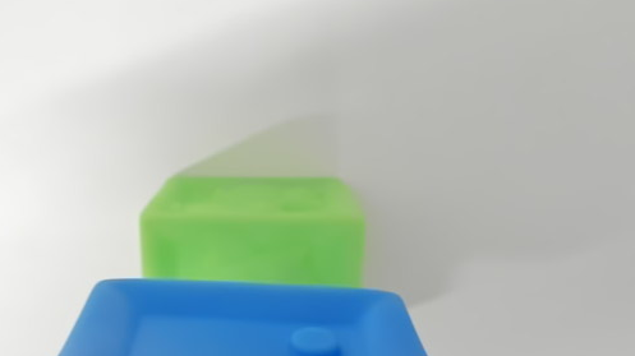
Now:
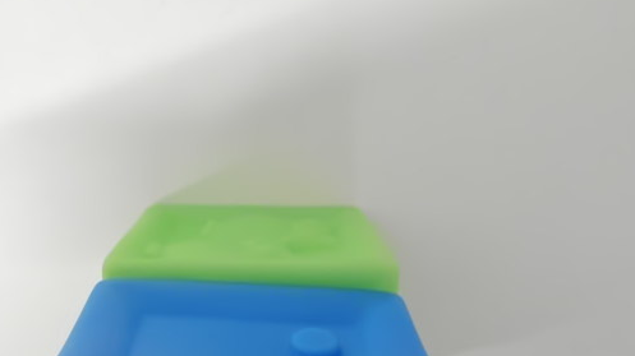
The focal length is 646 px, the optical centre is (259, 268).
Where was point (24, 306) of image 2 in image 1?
[64, 264]
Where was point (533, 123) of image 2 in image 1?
[486, 110]
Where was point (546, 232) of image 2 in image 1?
[499, 202]
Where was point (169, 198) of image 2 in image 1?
[186, 172]
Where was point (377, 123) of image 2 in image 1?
[358, 110]
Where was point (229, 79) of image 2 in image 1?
[236, 74]
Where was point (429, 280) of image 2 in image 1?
[402, 242]
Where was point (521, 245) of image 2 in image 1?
[479, 213]
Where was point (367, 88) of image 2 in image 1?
[350, 81]
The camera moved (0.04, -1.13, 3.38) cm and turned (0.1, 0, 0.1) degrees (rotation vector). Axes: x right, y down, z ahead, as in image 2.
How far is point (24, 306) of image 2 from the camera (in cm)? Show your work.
Match in image 1: (64, 264)
Lens distortion: small
Corrected for the turn = (64, 264) rotated by (-0.1, 0, -0.1) degrees = (64, 265)
Shift in y = 265 - 306 = -41 px
Pixels from centre = 265 - 268 = -3 px
Depth = (focal length · move down - pixels from centre · move ahead) / shift = (646 · (-1.13) - (-3) · 3.38) / (-41) = (-729.98 - (-10.14)) / (-41) = -719.84 / (-41) = 17.6 cm
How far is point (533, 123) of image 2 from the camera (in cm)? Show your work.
Match in image 1: (486, 110)
Lens distortion: small
Corrected for the turn = (486, 110) rotated by (-0.1, 0, -0.1) degrees = (486, 111)
Shift in x = 486 - 533 = -47 px
Pixels from centre = 486 - 259 = 227 px
Depth = (focal length · move right - pixels from centre · move ahead) / shift = (646 · 0.04 - 227 · 3.38) / (-47) = (25.84 - 767.26) / (-47) = -741.42 / (-47) = 15.8 cm
